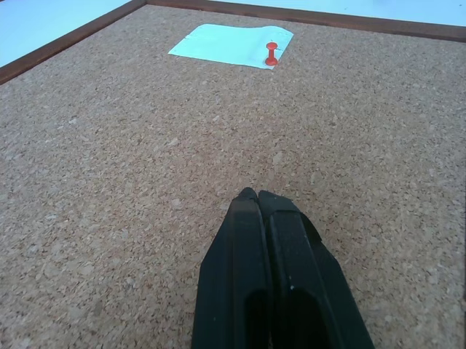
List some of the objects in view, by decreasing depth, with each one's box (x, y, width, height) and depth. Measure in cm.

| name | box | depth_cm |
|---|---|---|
| light green paper | [169, 24, 124, 45] | 20.1 |
| red push pin | [265, 42, 13, 24] | 17.8 |
| cork board | [0, 6, 466, 342] | 13.0 |

